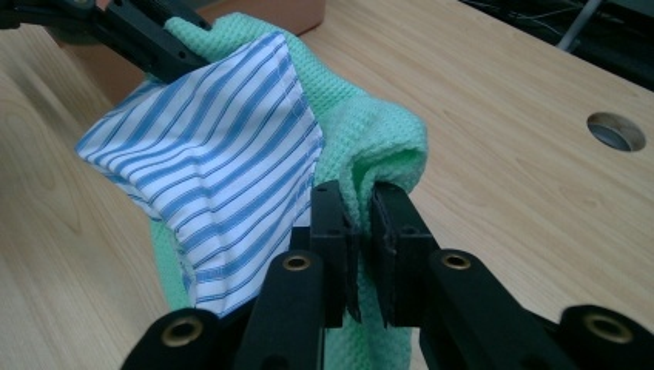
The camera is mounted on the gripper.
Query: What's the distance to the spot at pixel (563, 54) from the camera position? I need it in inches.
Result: 14.6 in
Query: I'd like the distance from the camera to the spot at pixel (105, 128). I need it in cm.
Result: 11.7 cm
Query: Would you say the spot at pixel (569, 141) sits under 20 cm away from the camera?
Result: no
